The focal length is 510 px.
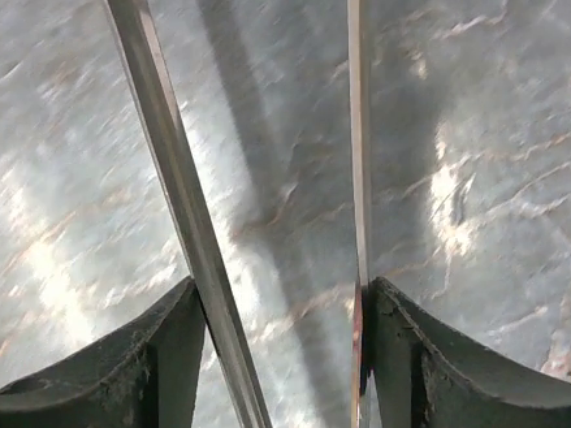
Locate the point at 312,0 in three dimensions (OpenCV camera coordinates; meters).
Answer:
(0.008, -0.060, 0.143)

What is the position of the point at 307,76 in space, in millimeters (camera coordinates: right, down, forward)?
(7, -40, 150)

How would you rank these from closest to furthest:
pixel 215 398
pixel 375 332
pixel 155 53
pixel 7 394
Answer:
pixel 7 394 < pixel 375 332 < pixel 155 53 < pixel 215 398

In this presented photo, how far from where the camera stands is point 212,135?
16.0 cm

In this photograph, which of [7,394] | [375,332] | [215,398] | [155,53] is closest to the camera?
[7,394]

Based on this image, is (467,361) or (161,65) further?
(161,65)

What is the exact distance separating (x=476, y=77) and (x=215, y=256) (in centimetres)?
9.8

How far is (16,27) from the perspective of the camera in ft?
0.51

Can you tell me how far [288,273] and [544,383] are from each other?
0.11 m

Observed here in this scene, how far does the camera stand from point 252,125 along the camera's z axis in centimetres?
15.7

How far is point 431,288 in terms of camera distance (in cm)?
16.7

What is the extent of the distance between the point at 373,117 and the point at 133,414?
10.6 cm

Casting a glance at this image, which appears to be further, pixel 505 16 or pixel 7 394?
pixel 505 16

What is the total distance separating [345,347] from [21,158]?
5.04 inches

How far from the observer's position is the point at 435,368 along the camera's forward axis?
0.270ft

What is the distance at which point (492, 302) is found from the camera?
16.6 cm

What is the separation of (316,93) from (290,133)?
1.4cm

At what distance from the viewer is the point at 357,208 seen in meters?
0.16

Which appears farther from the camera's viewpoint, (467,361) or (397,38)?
(397,38)

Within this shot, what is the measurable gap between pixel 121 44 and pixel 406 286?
0.12m

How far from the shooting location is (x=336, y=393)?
0.19 m

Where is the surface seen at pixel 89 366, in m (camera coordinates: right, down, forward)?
(-0.033, 0.026, 0.085)

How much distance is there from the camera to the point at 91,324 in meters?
0.19
